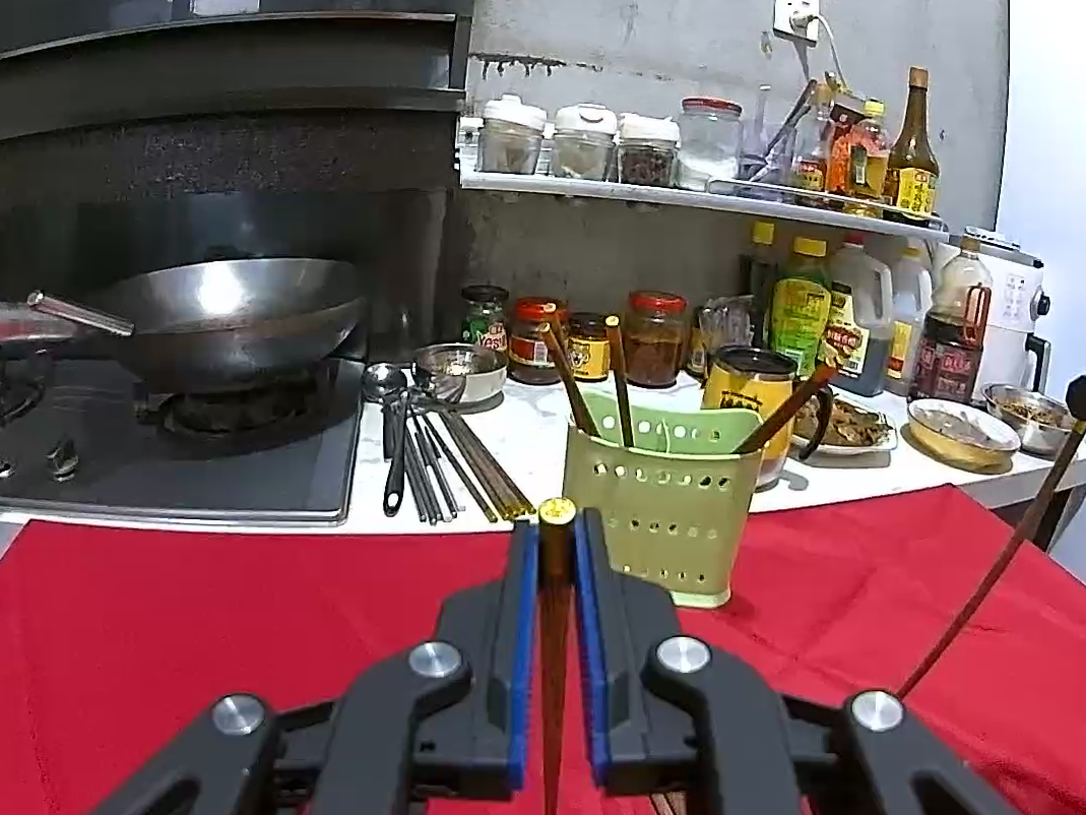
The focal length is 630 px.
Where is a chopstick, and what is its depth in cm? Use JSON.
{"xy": [614, 323], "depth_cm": 87.1}
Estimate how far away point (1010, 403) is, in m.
0.815
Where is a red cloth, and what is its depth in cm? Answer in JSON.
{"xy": [89, 626], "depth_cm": 32.9}
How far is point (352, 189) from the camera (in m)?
0.792
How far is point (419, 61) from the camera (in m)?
0.728
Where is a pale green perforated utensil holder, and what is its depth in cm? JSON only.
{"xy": [671, 498], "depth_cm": 41.8}
